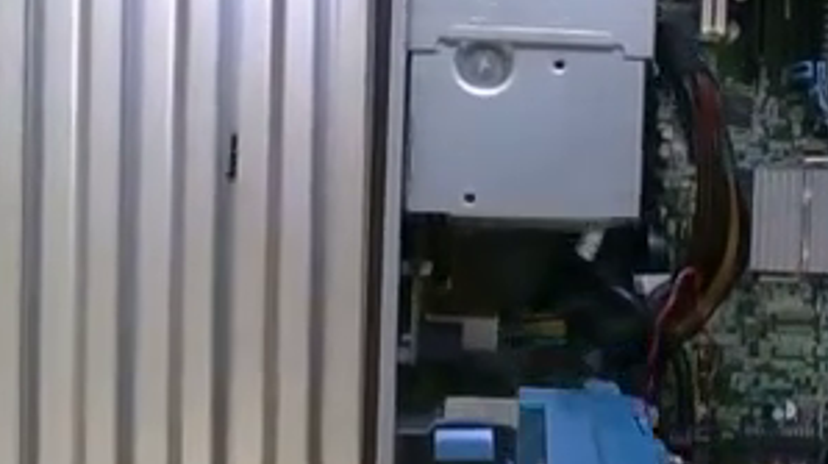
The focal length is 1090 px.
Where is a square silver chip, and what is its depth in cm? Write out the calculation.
Pixel: (807, 201)
Endpoints: (805, 165), (805, 273)
Span in pixels = 273 - 165 = 108 px
True span ~ 4.3 cm
Depth = focal length * true span / span in pixels = 1090 * 4.3 / 108 = 43.4 cm
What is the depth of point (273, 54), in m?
0.452
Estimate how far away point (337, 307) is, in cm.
45.6
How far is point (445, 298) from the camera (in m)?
0.337
